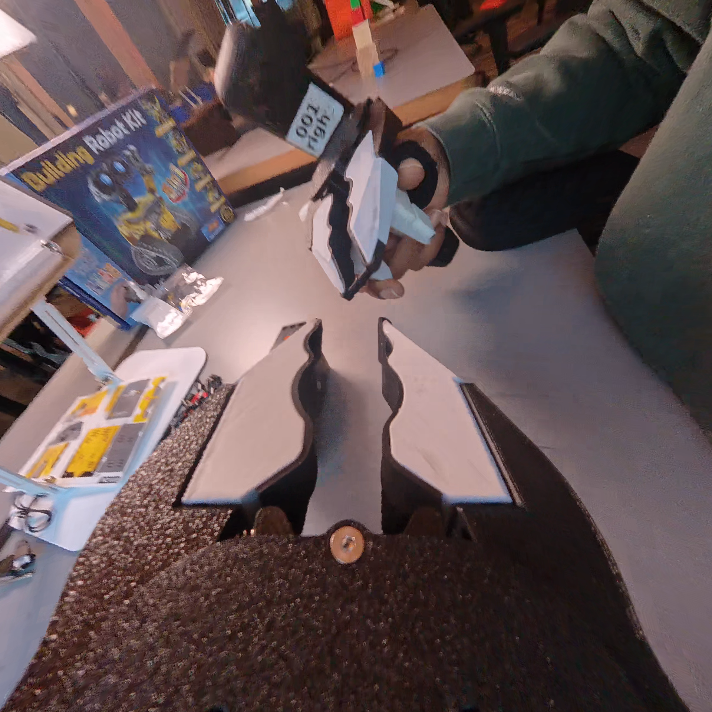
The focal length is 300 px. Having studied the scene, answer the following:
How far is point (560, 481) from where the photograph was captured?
0.220 feet

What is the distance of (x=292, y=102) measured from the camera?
20.6cm

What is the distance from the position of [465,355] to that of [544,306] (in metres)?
0.077

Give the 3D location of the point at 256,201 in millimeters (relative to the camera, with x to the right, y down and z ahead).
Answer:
(-228, -355, 685)

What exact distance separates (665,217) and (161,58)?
5.574 meters

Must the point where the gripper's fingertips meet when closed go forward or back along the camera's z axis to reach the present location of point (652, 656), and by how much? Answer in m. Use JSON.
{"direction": "back", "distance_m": 0.109}

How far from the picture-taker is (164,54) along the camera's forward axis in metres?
3.673

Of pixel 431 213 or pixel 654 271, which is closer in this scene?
pixel 654 271

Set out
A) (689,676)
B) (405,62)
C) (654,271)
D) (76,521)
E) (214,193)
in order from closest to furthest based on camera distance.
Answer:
(689,676)
(654,271)
(76,521)
(214,193)
(405,62)

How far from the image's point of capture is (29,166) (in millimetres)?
375

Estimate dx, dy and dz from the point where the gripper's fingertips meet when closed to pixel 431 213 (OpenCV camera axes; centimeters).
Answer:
(5.7, -9.4, 7.3)

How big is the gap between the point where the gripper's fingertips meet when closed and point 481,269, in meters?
0.206

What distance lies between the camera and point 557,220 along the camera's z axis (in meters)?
0.285

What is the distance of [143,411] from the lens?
338mm

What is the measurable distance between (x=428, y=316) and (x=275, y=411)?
0.229m

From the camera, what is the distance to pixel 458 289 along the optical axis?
0.295 m

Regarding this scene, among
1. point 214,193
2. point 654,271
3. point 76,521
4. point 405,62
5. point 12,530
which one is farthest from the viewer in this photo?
point 405,62

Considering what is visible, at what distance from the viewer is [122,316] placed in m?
0.487

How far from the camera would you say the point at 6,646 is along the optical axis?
0.772 ft

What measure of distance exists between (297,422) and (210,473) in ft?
0.077

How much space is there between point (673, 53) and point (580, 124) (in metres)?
0.063

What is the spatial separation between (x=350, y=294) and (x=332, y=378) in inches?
5.55

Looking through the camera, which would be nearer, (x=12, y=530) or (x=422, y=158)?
(x=422, y=158)

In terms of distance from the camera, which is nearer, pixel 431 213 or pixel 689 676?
pixel 689 676

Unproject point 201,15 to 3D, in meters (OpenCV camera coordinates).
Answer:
(-2.028, -4.487, 3.931)

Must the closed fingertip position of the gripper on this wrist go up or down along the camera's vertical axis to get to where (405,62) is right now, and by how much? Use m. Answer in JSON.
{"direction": "up", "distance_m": 0.673}

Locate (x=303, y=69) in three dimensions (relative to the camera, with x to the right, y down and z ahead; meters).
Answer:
(-0.034, -0.187, 0.195)
